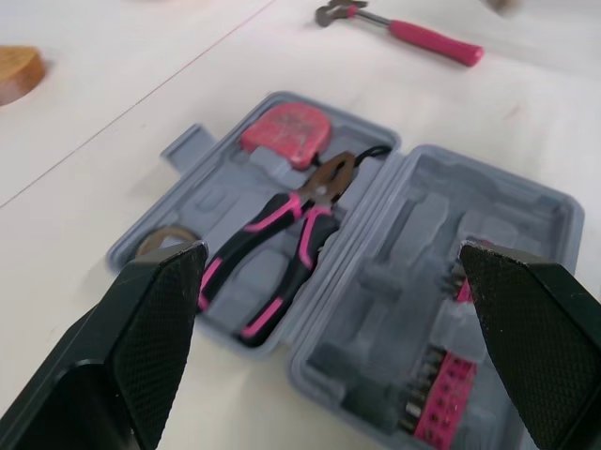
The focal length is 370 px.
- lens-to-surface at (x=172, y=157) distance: 262 millimeters
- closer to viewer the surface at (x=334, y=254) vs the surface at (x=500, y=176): The surface at (x=334, y=254)
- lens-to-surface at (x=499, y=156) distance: 298 millimeters
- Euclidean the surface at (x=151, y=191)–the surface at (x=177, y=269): 218 millimeters
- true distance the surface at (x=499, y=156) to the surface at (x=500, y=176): 46 millimeters
